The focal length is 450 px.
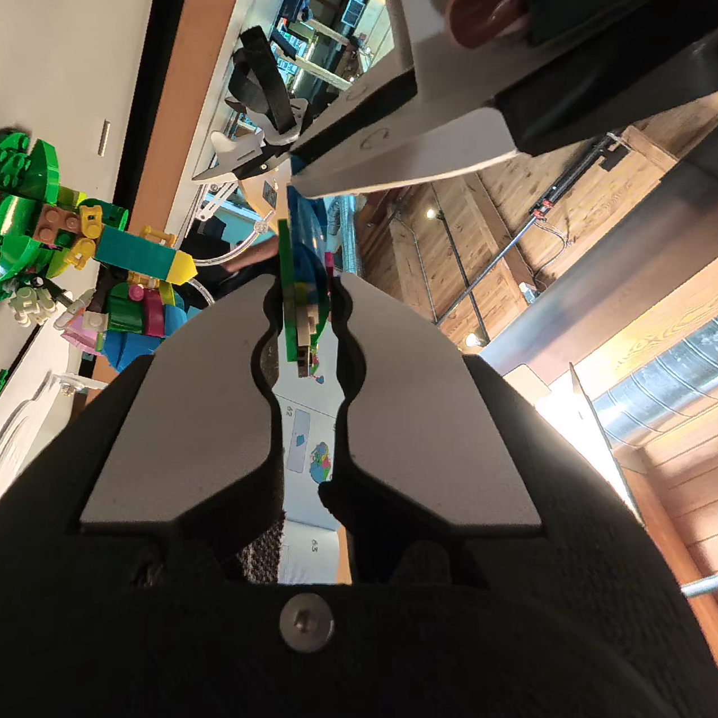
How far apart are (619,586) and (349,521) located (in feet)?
0.121

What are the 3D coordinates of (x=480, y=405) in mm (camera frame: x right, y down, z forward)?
(21, 7, 88)

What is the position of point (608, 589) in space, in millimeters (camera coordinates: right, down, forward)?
(30, 28, 64)

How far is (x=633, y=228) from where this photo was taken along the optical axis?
1995 mm

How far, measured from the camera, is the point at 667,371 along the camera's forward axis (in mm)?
1960

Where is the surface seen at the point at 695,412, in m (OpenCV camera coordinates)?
(1.293, 0.179, 1.981)

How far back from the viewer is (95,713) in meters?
0.045

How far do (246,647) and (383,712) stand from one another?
15 millimetres

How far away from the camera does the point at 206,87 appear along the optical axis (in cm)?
30.4

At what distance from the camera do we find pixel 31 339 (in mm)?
289

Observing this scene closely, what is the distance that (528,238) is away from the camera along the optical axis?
13.784ft

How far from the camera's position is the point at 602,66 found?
0.082 metres

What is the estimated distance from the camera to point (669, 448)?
272.5 centimetres

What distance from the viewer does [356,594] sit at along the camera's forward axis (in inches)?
2.22
